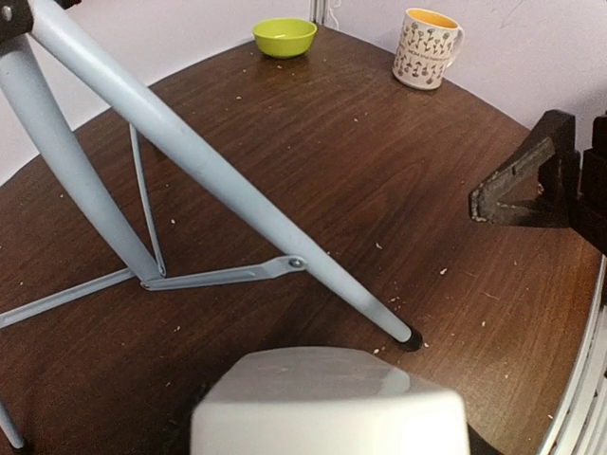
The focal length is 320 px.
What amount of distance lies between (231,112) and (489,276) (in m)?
0.379

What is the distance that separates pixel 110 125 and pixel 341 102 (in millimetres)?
347

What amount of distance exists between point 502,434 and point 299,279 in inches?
9.10

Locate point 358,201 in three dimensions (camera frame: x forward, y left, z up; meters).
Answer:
(0.331, -0.050, 0.038)

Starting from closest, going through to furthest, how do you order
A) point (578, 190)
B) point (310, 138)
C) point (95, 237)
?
point (578, 190) → point (95, 237) → point (310, 138)

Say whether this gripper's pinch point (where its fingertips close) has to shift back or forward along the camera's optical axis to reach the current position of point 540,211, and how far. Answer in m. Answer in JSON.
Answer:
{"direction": "forward", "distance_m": 0.048}

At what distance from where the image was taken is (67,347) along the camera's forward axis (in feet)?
0.737

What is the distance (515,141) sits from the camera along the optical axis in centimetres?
41.9

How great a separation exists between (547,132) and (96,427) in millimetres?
370

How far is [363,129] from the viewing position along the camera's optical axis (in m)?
0.399

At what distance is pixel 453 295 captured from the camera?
276 mm

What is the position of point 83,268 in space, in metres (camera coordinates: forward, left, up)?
(0.269, 0.233, -0.032)

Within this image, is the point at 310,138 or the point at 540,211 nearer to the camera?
the point at 540,211

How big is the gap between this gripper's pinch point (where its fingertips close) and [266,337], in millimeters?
163

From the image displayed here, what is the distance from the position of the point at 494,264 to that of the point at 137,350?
1.156 feet

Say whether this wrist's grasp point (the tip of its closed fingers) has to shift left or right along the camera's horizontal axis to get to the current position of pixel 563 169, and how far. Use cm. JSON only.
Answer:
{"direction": "right", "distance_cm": 13.2}

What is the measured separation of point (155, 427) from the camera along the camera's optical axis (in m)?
0.201

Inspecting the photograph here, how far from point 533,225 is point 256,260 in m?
0.224

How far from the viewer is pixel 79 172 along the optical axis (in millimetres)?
125

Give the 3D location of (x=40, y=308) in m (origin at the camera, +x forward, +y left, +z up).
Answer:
(0.153, 0.177, -0.046)

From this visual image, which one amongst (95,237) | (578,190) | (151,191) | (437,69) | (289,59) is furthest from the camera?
(289,59)

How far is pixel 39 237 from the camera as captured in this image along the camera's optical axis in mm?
284

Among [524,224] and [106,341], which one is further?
[106,341]

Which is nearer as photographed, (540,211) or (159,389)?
(540,211)

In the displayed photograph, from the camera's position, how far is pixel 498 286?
0.283 metres

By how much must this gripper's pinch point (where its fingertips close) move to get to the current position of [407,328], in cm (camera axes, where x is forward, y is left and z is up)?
(13.2, -7.1, -1.5)

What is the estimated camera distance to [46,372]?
8.20 inches
